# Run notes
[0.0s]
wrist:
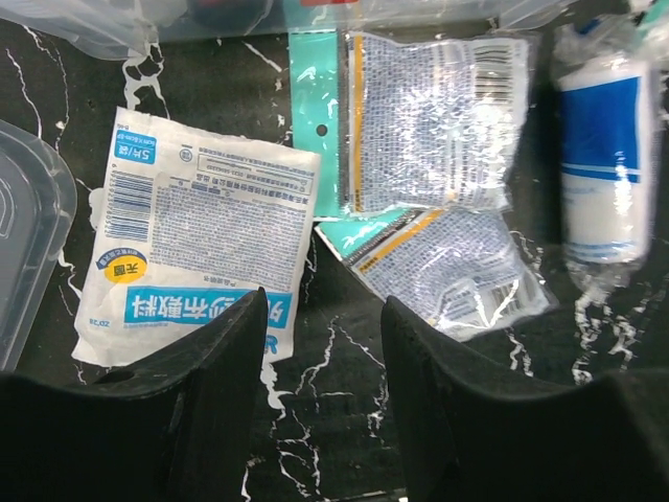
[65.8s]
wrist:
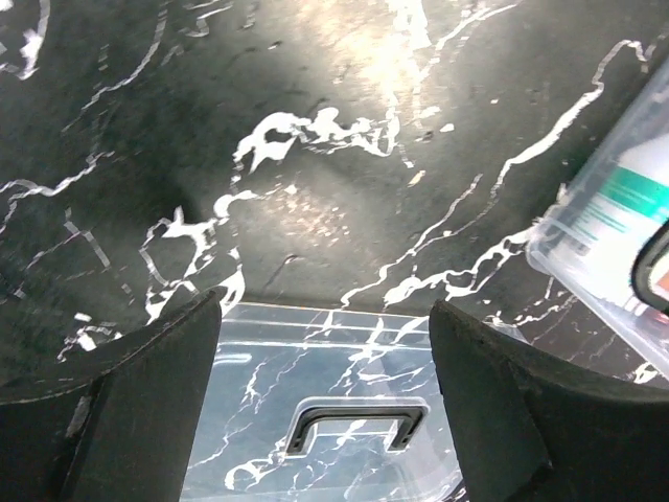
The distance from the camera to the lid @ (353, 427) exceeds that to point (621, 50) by 3.9 inches.
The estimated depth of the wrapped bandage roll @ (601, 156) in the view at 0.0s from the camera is 6.4 inches.
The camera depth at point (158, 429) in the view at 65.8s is 3.8 inches.
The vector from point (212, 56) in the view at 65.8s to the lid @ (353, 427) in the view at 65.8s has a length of 9.1 inches.
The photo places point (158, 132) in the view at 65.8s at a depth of 5.8 inches.
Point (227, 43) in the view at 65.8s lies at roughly 5.4 inches from the camera.
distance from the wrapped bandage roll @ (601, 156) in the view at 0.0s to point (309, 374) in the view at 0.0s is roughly 6.4 inches
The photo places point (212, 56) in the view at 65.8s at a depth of 5.4 inches.
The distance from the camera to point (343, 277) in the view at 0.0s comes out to 7.8 inches.
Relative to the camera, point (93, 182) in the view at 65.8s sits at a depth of 5.9 inches.
